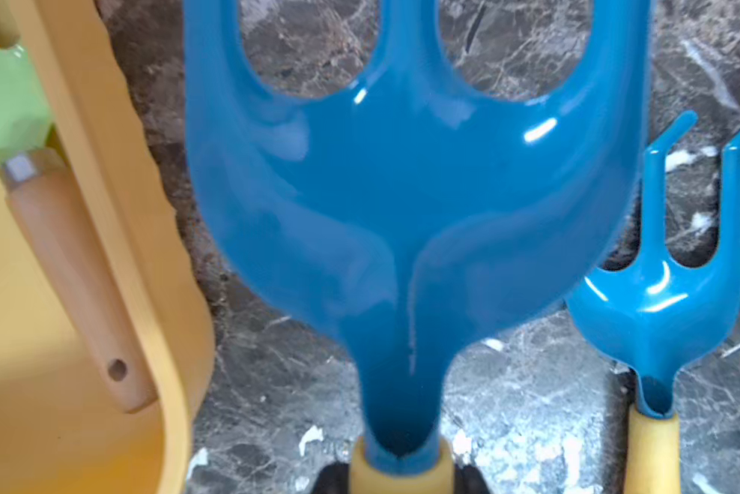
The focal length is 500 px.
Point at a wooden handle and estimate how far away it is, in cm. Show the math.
Position in the image: (45, 200)
Endpoints: (26, 153), (127, 411)
Span in the image = √((127 - 26)² + (411 - 153)²) = 277 px
True span ≈ 8.6 cm
Depth = focal length · true span / span in the image = 500 · 8.6 / 277 = 15.5 cm
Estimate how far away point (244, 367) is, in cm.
19.6
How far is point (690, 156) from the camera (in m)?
0.20
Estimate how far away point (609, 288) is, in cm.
19.3
